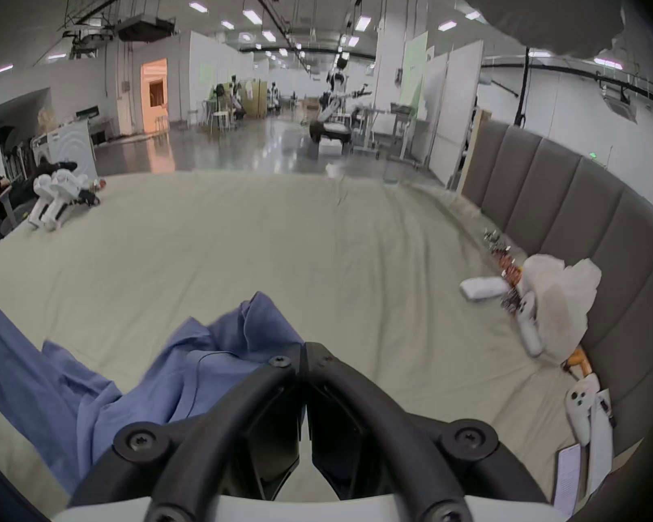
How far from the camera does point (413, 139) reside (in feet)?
11.435

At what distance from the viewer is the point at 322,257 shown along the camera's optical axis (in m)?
0.452

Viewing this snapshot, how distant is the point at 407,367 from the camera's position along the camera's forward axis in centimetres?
28.8

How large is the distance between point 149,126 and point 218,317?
756.4cm

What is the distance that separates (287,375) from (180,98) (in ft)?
24.180

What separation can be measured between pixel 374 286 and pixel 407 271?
91mm

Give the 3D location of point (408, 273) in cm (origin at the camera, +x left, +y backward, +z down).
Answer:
(-16.3, -44.1, 2.5)

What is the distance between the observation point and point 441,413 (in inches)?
9.30

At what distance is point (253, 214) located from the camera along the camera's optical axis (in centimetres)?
55.2

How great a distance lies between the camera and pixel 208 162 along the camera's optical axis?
8.479 feet

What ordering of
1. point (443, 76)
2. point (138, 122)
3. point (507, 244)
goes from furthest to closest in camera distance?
point (138, 122)
point (443, 76)
point (507, 244)

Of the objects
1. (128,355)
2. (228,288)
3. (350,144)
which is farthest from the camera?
(350,144)

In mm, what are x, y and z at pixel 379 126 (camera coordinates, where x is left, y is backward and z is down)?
(-1160, -4252, -2799)

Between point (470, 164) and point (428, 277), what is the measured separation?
68.0 cm

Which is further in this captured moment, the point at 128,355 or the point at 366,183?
the point at 366,183

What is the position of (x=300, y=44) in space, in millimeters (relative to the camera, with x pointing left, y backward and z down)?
(597, -4586, -6167)

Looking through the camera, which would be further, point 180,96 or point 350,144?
point 180,96

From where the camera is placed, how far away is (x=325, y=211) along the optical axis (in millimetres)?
603

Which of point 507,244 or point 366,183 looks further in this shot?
point 366,183

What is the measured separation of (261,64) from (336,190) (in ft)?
23.135

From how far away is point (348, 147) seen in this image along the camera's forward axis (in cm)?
344.3

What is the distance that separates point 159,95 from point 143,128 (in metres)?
1.148

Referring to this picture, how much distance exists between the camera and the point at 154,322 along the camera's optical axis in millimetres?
278
